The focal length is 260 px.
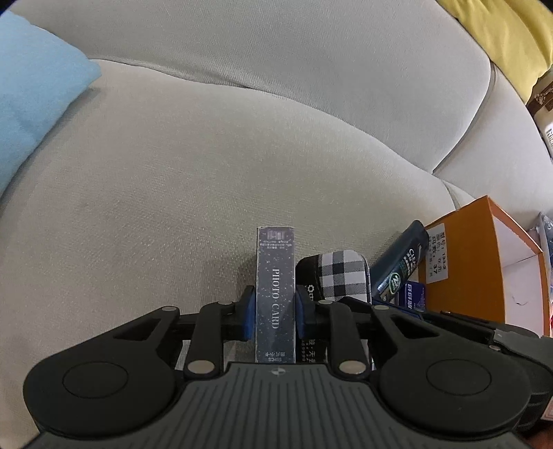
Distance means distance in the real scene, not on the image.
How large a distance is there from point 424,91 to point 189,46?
0.352m

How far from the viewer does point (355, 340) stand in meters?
0.074

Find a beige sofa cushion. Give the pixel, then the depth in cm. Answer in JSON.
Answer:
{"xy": [172, 172], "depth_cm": 21.2}

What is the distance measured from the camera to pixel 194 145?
231 millimetres

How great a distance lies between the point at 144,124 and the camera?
0.219 metres

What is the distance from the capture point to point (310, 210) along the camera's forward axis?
250mm

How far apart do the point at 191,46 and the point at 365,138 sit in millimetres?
276

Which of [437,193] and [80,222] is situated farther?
[437,193]

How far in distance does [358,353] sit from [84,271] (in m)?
0.193

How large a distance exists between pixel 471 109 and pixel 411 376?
494mm

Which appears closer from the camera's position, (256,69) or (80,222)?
(80,222)

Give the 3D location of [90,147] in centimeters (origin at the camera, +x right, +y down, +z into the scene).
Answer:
(-17.9, -8.1, 19.0)

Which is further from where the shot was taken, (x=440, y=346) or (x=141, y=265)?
(x=141, y=265)

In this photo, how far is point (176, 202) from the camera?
204 mm

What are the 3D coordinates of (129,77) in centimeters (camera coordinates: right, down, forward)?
(-18.2, -18.9, 23.5)

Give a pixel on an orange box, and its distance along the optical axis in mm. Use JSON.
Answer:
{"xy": [480, 262], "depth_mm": 192}

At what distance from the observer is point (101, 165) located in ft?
0.619

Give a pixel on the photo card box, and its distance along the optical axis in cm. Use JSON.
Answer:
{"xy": [275, 294], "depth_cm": 13.1}

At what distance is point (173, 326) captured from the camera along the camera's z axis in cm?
8.3

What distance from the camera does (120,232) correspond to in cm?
17.7
